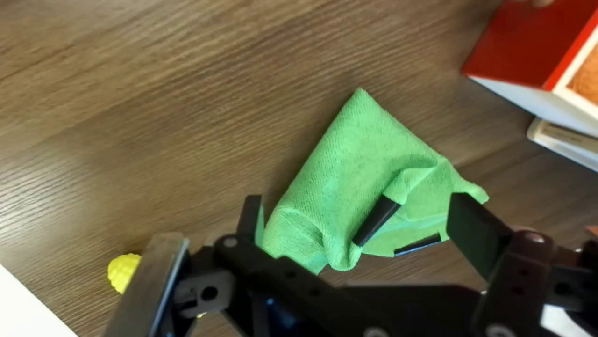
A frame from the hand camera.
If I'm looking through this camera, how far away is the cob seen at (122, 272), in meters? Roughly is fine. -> 0.28 m.
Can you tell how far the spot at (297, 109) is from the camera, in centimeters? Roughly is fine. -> 27 cm.
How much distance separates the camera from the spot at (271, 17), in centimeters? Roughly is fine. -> 24 cm.
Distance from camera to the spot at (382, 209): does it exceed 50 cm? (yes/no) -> No.
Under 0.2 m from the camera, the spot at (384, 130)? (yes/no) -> No.
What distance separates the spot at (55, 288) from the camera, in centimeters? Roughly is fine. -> 30 cm.
